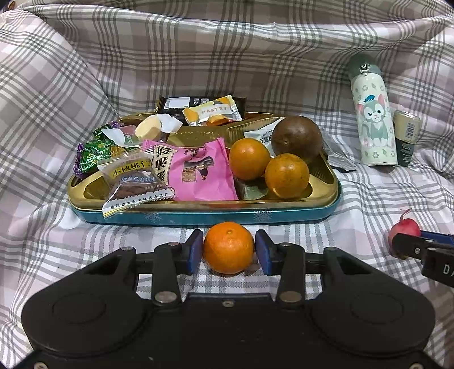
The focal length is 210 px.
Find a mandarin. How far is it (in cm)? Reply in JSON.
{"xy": [228, 247], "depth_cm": 13.2}
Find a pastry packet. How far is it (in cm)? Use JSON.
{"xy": [211, 113], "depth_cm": 28.3}
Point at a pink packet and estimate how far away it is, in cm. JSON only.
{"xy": [196, 170], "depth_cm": 19.4}
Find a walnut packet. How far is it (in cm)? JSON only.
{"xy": [133, 182], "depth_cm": 17.0}
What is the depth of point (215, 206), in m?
0.179
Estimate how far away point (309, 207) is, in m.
0.180
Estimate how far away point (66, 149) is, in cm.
22.3
